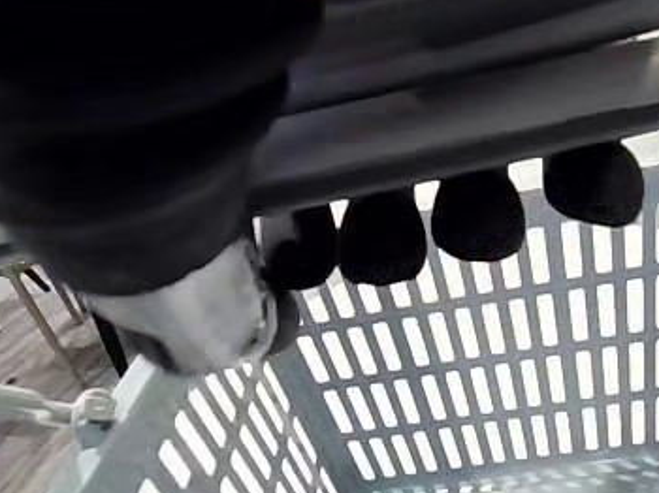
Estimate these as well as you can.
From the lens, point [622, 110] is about 7 cm away.
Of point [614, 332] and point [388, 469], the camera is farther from point [388, 469].
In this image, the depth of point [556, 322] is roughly 30 cm.
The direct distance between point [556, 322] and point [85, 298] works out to 27 cm.
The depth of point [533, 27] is 7 cm.
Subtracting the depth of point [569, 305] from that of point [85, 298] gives -21 cm.
